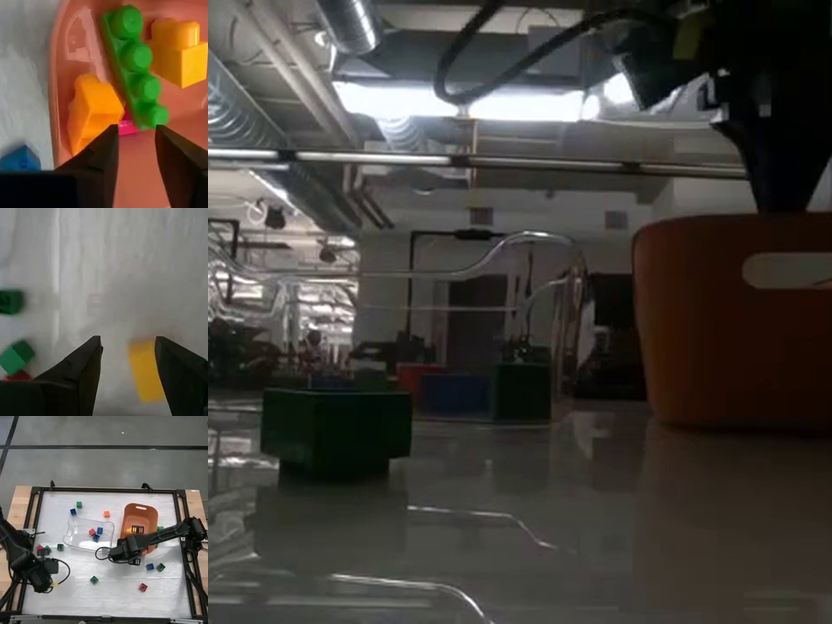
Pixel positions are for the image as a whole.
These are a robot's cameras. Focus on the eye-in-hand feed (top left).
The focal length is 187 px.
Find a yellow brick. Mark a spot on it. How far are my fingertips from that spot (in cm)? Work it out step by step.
Where the fingertips would meet: at (137, 136), depth ≈ 10.9 cm
Yellow brick: at (179, 52), depth ≈ 17.2 cm
Forward = object depth − fingertip depth = 17.2 − 10.9 = 6.3 cm
Right of the fingertips ≈ 4.5 cm
Down from the fingertips ≈ -6.7 cm
Straight-line distance = √(forward² + right² + down²) = √(6.3² + 4.5² + (-6.7)²) = 10.2 cm
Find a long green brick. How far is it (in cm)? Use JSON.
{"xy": [135, 66], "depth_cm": 16.9}
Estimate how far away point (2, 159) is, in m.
0.210
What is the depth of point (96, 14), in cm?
17.6
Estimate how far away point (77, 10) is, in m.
0.169
